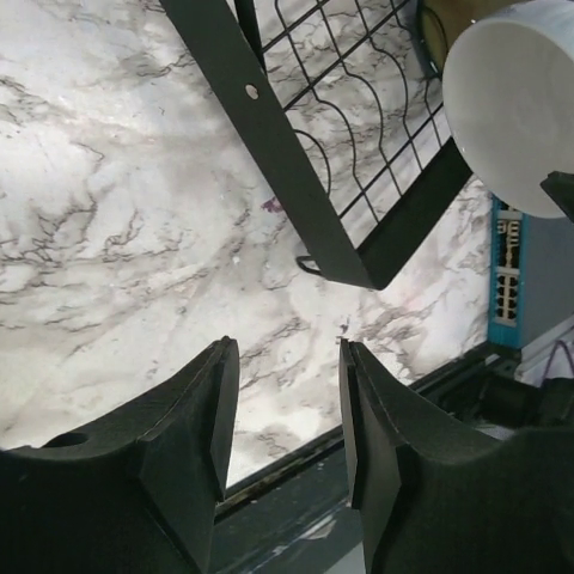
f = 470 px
[request] lateral offset of the white bowl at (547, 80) from the end effector's fingertips. Use millimeters. Roughly is fine. Just the number. Positive means right.
[reply] 126
[request] How far into the scene is the white bowl, counting from the camera (millimeters)? Roughly is fine. Just the number.
[reply] 232
